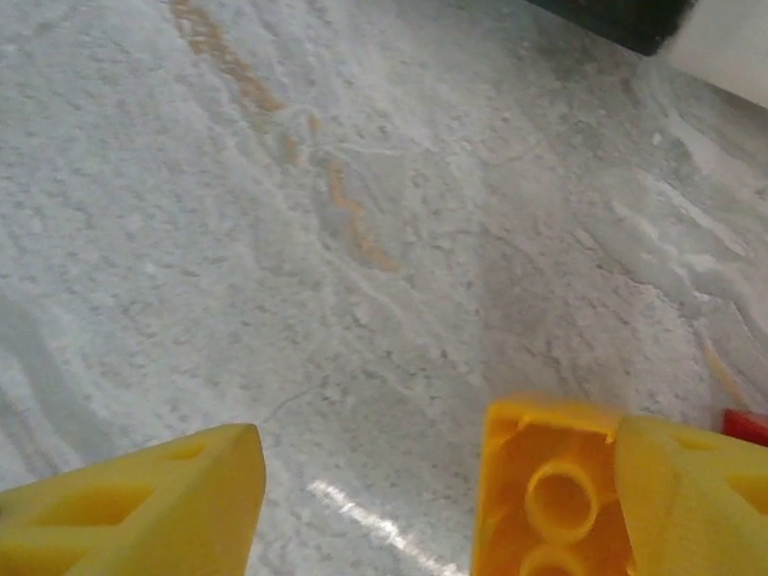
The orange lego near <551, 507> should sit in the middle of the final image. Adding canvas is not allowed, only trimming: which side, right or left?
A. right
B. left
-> B
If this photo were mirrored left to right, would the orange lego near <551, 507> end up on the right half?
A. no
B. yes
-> A
